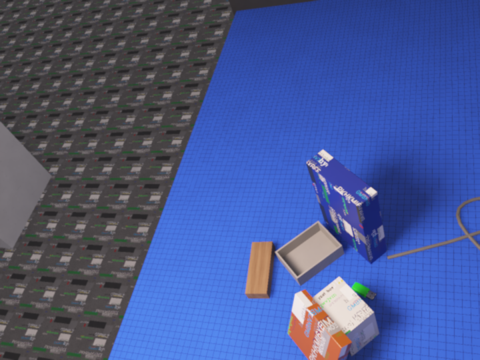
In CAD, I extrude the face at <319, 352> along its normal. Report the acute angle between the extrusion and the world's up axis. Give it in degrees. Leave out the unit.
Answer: 65
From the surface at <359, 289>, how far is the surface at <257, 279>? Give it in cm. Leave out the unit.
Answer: 16.8
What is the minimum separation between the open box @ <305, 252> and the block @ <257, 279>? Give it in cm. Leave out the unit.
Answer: 0.9
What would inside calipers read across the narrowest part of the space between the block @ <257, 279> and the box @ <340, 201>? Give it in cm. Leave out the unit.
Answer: 10.0
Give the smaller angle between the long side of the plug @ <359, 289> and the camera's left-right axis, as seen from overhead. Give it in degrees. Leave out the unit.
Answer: 40
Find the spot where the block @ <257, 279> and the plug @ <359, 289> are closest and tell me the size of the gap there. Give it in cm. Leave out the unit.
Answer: 13.7
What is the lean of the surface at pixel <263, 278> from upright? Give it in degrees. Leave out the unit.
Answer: 90
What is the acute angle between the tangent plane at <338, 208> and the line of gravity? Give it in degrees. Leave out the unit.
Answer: 0
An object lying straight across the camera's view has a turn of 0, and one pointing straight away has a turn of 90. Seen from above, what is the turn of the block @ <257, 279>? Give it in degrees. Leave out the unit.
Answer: 82
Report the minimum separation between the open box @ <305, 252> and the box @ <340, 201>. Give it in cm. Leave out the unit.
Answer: 1.5
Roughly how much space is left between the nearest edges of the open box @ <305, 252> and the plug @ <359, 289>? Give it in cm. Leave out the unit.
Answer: 5.6
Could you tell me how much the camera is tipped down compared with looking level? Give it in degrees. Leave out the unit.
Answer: 48
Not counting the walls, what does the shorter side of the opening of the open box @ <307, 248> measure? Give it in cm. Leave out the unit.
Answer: 6.1
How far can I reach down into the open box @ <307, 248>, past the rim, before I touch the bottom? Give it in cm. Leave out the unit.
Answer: 2.6
